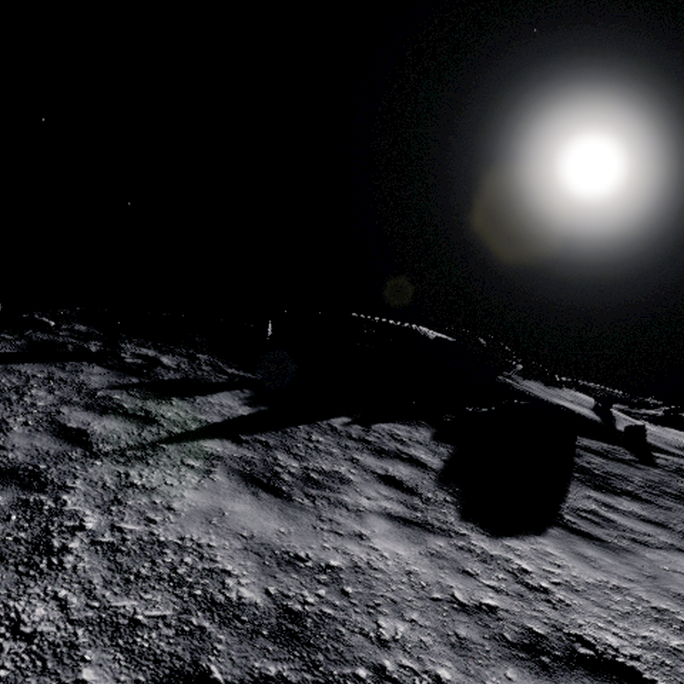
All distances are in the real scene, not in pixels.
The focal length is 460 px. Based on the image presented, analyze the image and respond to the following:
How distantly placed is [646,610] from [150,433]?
19.1 ft

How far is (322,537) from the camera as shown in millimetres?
4396

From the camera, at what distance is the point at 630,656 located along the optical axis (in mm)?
3503

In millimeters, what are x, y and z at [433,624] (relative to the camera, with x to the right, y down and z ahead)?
(677, 2085, 3427)

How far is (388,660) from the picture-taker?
3.00 meters

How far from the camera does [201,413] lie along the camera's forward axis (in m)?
7.28

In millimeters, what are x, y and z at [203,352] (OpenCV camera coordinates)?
(-3483, 284, 11489)

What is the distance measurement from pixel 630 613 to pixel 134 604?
4177 mm

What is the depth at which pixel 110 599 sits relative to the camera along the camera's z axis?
310 cm

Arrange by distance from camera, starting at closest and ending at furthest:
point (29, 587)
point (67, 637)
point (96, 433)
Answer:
point (67, 637) < point (29, 587) < point (96, 433)

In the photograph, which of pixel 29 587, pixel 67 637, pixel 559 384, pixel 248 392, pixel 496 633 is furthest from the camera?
pixel 559 384

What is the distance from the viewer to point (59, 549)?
11.5ft

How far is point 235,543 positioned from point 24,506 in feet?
6.00

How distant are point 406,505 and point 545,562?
5.35ft

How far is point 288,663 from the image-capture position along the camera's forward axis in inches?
112

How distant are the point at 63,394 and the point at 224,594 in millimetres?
4846

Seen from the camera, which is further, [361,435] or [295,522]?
[361,435]

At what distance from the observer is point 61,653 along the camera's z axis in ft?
8.60

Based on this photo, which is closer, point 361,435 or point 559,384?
point 361,435

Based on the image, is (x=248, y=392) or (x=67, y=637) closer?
(x=67, y=637)

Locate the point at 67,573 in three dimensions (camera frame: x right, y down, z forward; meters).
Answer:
(-1.91, 1.62, 3.26)

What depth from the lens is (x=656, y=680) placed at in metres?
3.27

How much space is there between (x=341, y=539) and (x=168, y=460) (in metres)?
2.37
